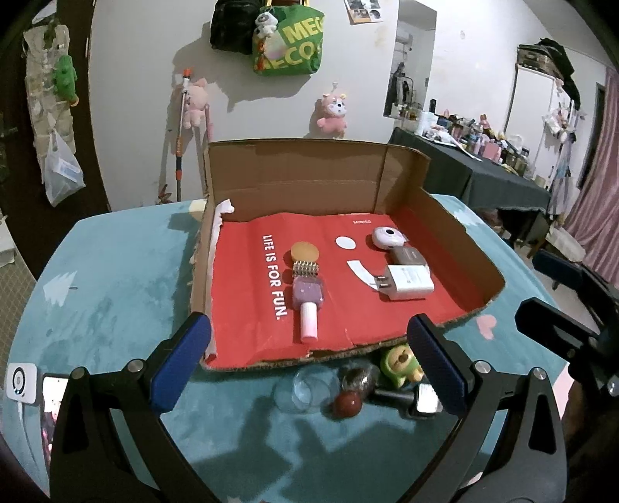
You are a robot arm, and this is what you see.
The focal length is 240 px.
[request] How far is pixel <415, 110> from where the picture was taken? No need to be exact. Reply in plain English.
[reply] Seen from the camera, pixel <415, 110> lies at a depth of 118 centimetres.
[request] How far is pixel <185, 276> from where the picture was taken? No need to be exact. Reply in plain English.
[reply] Seen from the camera, pixel <185, 276> lies at a depth of 28 centimetres.
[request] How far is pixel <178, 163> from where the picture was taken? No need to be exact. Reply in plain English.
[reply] Seen from the camera, pixel <178, 163> lies at a depth of 101 centimetres.
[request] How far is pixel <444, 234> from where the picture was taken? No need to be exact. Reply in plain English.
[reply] Seen from the camera, pixel <444, 234> lies at a depth of 34 centimetres.
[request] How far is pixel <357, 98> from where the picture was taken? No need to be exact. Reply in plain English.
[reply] Seen from the camera, pixel <357, 98> lies at a depth of 114 centimetres.
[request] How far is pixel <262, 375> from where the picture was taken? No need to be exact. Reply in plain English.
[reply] Seen from the camera, pixel <262, 375> lies at a depth of 20 centimetres.
